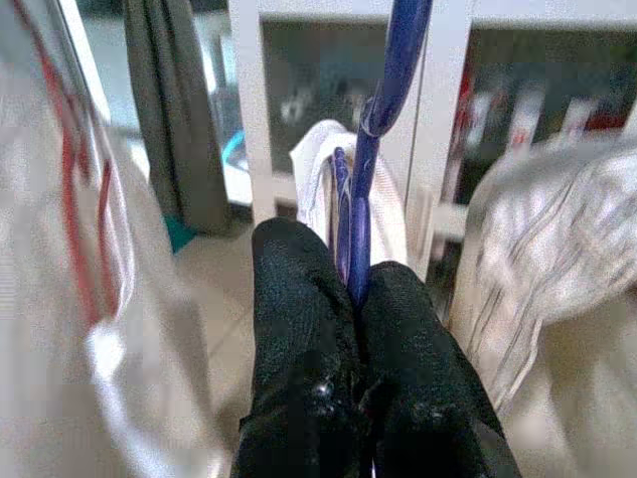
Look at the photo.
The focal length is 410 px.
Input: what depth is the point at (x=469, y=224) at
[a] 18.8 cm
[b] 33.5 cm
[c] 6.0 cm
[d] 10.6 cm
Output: [b] 33.5 cm
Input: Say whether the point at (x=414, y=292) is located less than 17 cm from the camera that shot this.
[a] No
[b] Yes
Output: [b] Yes
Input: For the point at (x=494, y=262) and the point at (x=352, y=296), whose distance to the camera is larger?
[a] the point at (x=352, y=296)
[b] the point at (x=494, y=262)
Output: [b] the point at (x=494, y=262)
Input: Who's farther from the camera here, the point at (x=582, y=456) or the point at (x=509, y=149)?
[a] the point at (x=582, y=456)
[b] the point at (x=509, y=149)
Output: [b] the point at (x=509, y=149)
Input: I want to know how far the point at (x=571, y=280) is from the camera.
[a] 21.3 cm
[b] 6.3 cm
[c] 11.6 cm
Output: [a] 21.3 cm
